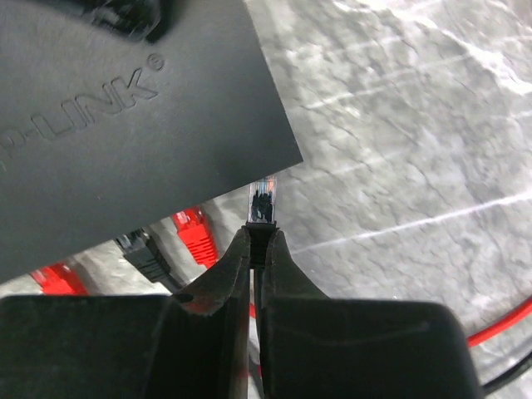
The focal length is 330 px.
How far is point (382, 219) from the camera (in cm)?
17.3
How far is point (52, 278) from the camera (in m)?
0.152
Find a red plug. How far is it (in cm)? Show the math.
Location: (194, 233)
Opposite edges: (184, 243), (211, 233)
Apparent size = √((211 − 184)² + (243 − 233)²) = 29 px
Actual size ≈ 1.3 cm
Distance from the camera = focal length × actual size ÷ apparent size = 330 × 1.3 ÷ 29 = 14.8 cm
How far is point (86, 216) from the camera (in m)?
0.129
